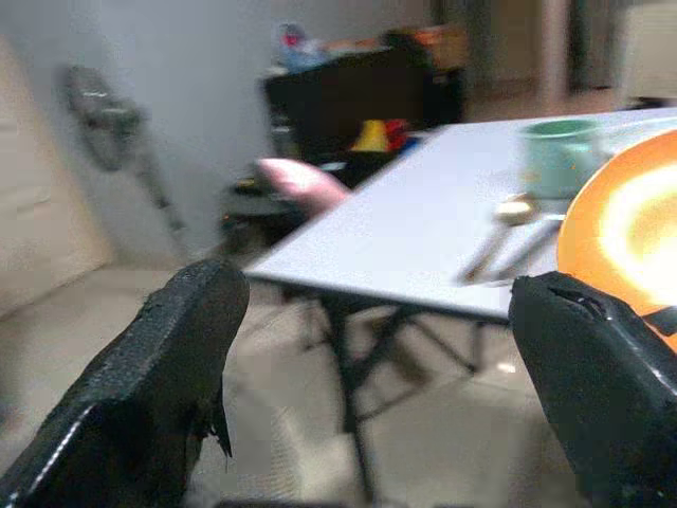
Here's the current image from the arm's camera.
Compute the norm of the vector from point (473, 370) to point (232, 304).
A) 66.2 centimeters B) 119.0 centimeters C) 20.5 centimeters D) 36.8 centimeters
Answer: B)
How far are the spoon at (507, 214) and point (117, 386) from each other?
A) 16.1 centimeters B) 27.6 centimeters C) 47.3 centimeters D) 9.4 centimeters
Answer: C)
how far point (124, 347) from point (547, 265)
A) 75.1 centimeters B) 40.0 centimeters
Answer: B)
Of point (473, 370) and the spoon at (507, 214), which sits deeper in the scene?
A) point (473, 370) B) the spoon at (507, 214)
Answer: A)
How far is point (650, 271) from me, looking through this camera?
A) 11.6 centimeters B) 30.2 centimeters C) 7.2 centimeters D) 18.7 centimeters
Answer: B)
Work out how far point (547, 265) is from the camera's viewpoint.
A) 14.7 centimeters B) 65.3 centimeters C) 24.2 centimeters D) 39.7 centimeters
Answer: D)
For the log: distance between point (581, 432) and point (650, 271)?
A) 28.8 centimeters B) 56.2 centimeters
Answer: A)
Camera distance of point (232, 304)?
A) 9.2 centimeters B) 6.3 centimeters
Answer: A)
